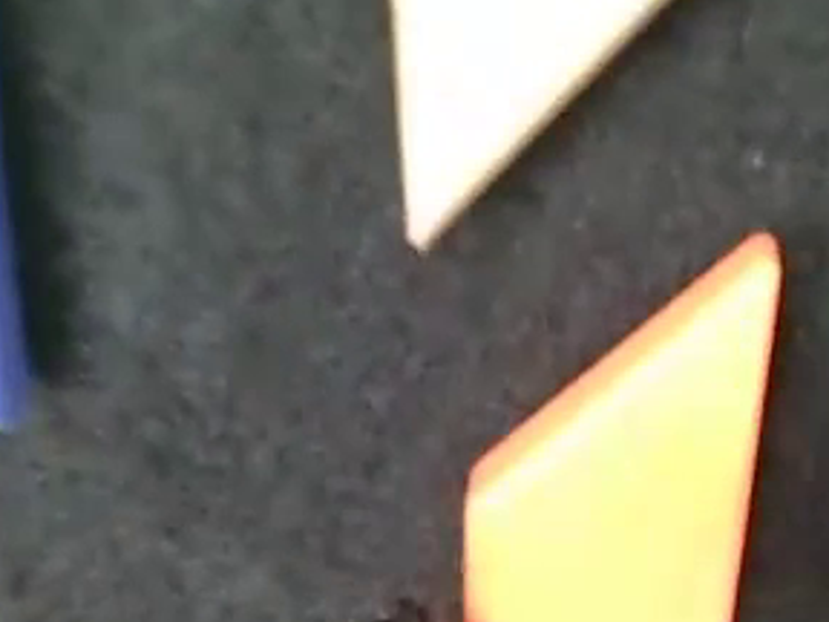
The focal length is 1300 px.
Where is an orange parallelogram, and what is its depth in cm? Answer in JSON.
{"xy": [608, 508], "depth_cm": 12.1}
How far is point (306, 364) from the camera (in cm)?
12.0
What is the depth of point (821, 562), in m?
0.128
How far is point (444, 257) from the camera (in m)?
0.115
